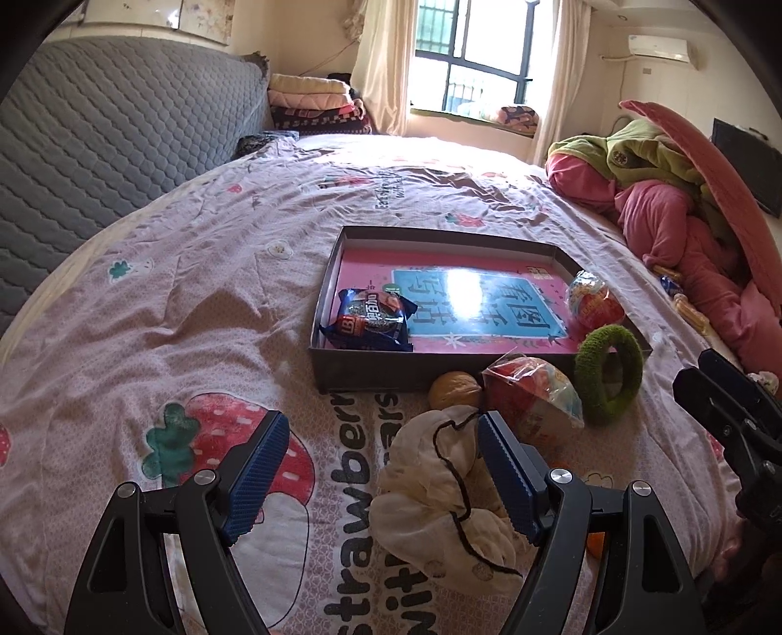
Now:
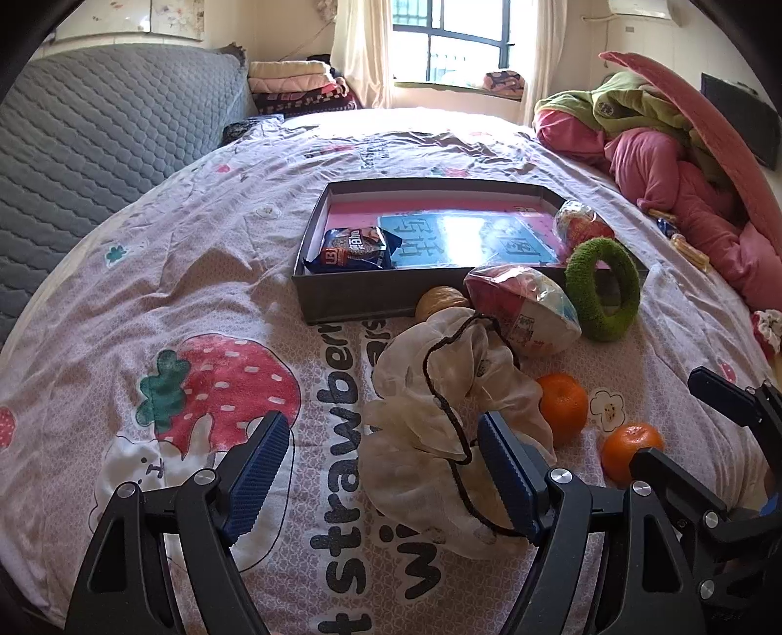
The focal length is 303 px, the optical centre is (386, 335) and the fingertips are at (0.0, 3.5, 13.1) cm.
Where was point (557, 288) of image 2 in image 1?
[568, 385]
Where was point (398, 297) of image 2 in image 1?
[412, 376]
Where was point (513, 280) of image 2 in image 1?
[528, 379]
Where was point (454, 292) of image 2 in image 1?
[469, 380]
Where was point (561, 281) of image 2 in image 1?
[570, 370]
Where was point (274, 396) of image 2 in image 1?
[288, 472]
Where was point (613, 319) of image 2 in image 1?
[614, 404]
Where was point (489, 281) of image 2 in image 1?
[506, 379]
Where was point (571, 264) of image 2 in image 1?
[581, 352]
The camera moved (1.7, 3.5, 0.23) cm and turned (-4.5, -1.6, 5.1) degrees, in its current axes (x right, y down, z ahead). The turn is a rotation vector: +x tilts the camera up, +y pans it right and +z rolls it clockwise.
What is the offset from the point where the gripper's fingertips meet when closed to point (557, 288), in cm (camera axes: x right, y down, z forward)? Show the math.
Same point in image 1: (568, 385)
Lens distortion: too large to triangulate
Depth ≈ 15.5 cm
Right of the camera ≈ 10.0 cm
Down from the camera ≈ -2.7 cm
Offset = (right, down, depth) - fingertips = (10.0, -2.7, 15.5) - (0.0, 3.5, 13.1) = (10.0, -6.2, 2.4) cm
Between the fingers? no
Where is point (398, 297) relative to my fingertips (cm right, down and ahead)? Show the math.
Same point in image 1: (412, 376)
Lens distortion: small
Corrected for the turn = (412, 376) rotated by (4.5, 1.6, -5.1) degrees = (423, 349)
Disparity in y = 349 - 297 = 52 px
Pixels from centre = 349 - 335 = 14 px
Depth = (focal length * move down - pixels from centre * move ahead) / disparity = (303 * 3.5 - 14 * 0.23) / 52 = (1060.5 - 3.22) / 52 = 1057.28 / 52 = 20.3 cm
Right of the camera = (x - centre x) * depth / focal length = (398 - 386) * 20.3 / 303 = 0.8 cm
Down from the camera = (y - centre y) * depth / focal length = (297 - 335) * 20.3 / 303 = -2.5 cm
Offset = (right, down, depth) - fingertips = (0.8, -2.5, 20.3) - (0.0, 3.5, 13.1) = (0.8, -6.0, 7.2) cm
Between the fingers? no
